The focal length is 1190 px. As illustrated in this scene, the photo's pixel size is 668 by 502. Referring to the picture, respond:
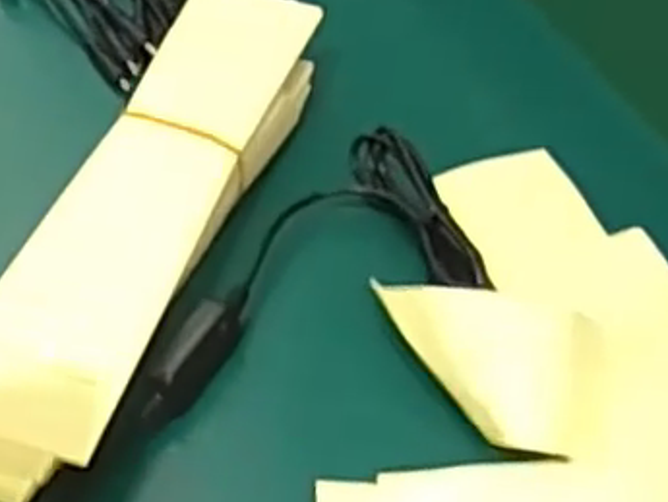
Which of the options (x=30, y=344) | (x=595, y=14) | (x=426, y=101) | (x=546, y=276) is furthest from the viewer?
(x=595, y=14)

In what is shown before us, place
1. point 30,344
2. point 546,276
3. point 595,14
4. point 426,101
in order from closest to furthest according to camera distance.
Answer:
point 30,344 < point 546,276 < point 426,101 < point 595,14

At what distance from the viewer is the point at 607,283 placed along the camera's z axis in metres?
0.446

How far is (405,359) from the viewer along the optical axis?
0.425 metres

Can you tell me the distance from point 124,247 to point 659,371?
0.610 ft

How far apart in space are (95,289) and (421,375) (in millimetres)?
117

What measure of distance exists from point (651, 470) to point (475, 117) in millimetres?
175

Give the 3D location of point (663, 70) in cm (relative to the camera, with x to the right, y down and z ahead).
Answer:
(18.8, -10.4, 72.6)

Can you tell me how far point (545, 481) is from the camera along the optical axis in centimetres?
39.6

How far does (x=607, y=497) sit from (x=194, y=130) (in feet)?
0.648

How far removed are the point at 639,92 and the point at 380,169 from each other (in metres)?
0.308

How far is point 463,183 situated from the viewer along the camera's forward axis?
0.490 m

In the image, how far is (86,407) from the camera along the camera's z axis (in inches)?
14.92

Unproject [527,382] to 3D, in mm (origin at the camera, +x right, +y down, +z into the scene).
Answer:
(63, 44, 408)

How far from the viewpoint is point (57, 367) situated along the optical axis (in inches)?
15.27

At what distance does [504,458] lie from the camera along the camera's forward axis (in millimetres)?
402

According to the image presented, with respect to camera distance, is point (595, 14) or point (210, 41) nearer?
point (210, 41)

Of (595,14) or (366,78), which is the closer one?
(366,78)

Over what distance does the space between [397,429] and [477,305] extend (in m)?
0.052

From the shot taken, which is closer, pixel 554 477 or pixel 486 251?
pixel 554 477

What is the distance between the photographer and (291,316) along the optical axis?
440 millimetres

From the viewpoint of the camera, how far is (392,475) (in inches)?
15.56

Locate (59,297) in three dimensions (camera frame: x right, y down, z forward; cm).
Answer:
(-9.5, 1.6, 40.4)
